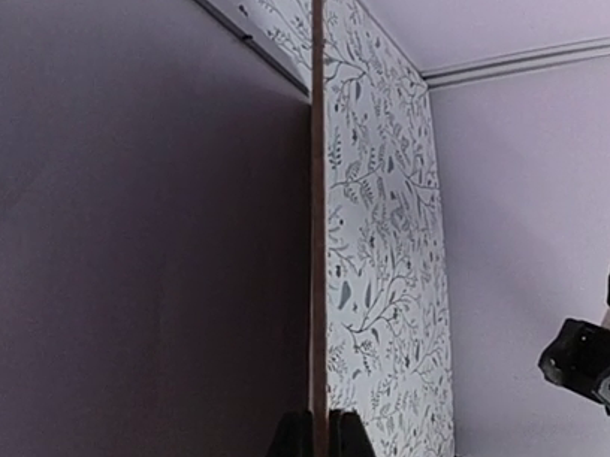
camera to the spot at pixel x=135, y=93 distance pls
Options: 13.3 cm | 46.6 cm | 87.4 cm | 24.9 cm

24.9 cm

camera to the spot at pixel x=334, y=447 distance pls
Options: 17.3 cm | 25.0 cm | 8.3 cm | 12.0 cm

8.3 cm

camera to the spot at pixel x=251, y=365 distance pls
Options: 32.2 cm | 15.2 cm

32.2 cm

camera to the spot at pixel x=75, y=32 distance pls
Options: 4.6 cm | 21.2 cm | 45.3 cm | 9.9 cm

21.2 cm

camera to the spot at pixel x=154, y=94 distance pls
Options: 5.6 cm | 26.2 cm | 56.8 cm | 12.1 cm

26.2 cm

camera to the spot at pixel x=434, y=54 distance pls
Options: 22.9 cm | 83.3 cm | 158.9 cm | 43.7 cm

83.3 cm

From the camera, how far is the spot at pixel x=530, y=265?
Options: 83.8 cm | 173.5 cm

83.8 cm

